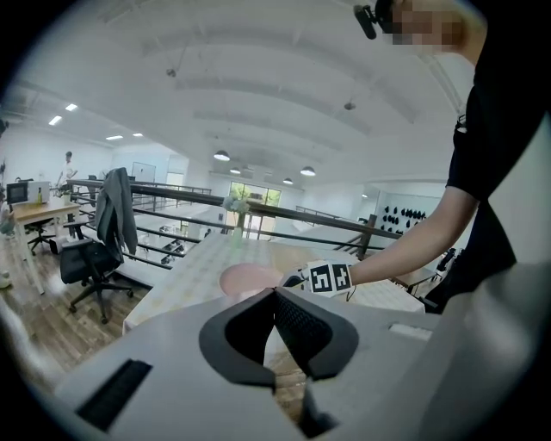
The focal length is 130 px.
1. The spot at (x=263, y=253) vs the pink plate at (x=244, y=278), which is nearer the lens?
Closer: the pink plate at (x=244, y=278)
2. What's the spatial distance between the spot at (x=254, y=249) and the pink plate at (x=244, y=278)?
Somewhere around 13.4 inches.
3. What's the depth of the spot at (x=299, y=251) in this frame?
Depth: 36.6 inches.
